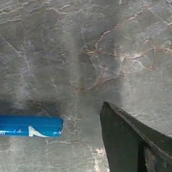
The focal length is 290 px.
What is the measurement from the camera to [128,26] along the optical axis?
5.84 inches

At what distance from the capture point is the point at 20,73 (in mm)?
147

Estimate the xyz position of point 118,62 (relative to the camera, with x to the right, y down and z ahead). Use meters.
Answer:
(0.016, -0.012, 0.152)

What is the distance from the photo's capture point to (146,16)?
0.148 metres

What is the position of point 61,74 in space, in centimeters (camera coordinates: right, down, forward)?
(-1.3, -0.6, 15.0)

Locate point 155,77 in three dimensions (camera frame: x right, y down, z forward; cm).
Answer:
(3.5, -0.5, 15.7)

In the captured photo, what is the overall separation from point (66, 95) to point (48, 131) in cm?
2.1

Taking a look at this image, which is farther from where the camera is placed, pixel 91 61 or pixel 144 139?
pixel 91 61

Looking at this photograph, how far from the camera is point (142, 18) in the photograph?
0.148m

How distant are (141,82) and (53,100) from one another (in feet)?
0.152

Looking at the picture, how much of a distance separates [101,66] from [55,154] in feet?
0.177

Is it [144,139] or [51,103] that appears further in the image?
[51,103]

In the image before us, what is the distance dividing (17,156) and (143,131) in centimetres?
7.8

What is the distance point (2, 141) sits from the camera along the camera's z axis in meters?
0.155

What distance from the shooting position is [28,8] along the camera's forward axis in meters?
0.139

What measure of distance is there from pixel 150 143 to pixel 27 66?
0.075 m

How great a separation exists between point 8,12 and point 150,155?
0.303 feet

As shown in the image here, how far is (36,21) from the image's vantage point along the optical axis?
14.2cm

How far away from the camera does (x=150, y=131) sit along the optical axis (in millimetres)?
110

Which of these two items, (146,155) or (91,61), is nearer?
(146,155)

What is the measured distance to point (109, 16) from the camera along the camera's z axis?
146 millimetres
